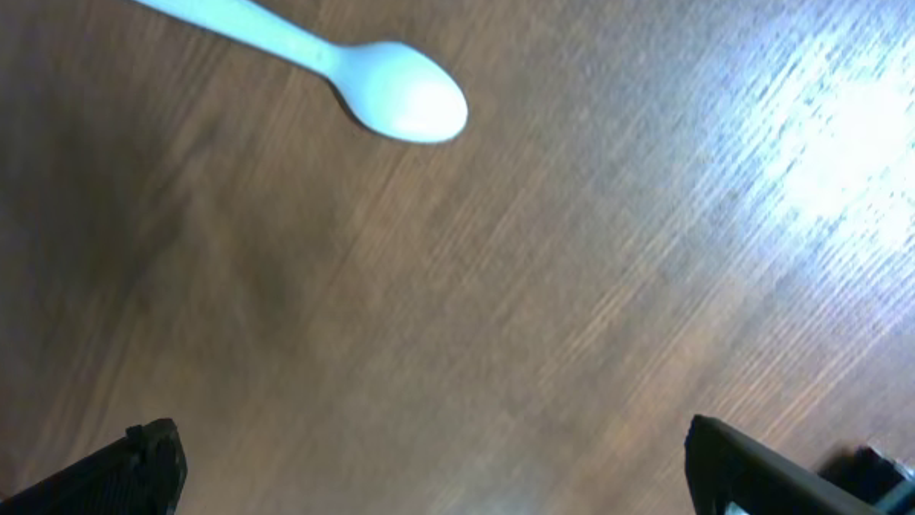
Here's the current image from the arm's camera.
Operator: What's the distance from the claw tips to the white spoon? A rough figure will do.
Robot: ~14 cm
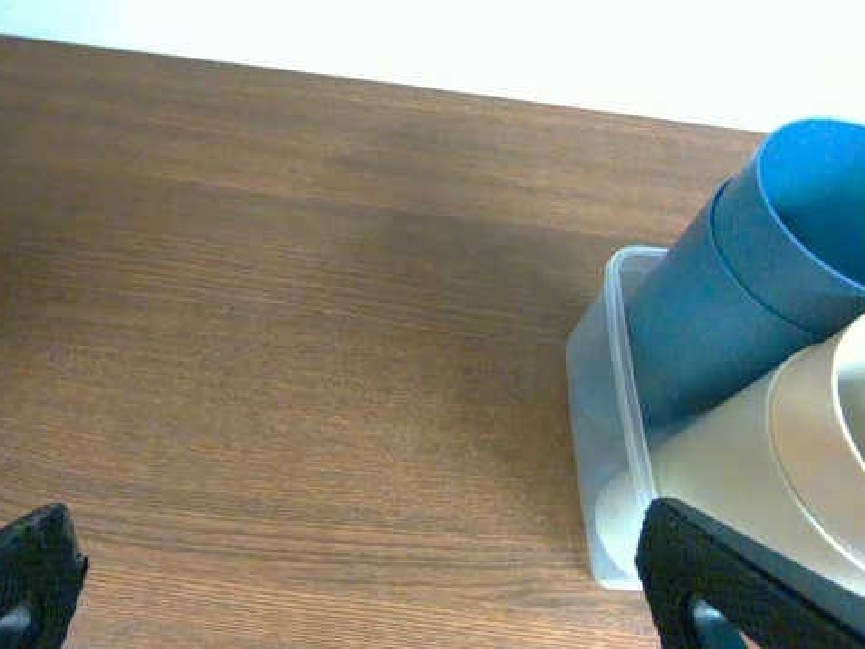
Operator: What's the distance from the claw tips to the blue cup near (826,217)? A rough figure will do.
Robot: ~28 cm
